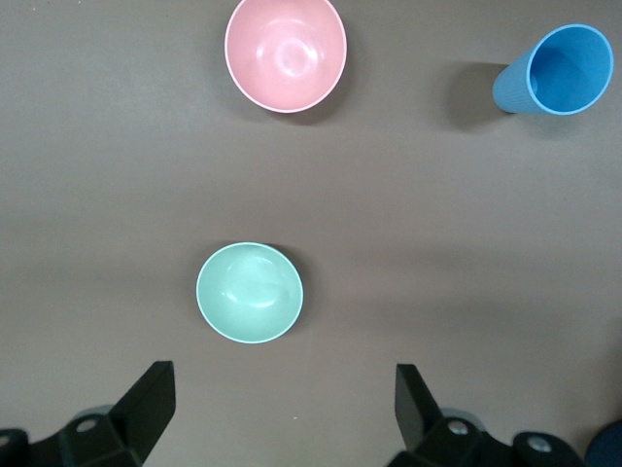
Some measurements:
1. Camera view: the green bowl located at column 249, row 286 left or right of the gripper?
Left.
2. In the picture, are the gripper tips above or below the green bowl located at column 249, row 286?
Below.
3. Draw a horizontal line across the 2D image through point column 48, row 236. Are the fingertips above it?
No.
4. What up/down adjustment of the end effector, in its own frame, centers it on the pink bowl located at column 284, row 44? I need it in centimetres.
Up: 25.4 centimetres.
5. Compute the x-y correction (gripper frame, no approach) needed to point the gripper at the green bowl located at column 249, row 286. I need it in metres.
Left: 0.075 metres, down: 0.054 metres.
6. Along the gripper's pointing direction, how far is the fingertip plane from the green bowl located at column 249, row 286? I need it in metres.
Roughly 0.359 metres.
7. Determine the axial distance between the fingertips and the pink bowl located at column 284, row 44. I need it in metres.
Roughly 0.318 metres.
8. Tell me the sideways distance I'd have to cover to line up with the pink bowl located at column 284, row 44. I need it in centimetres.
Left: 2.1 centimetres.
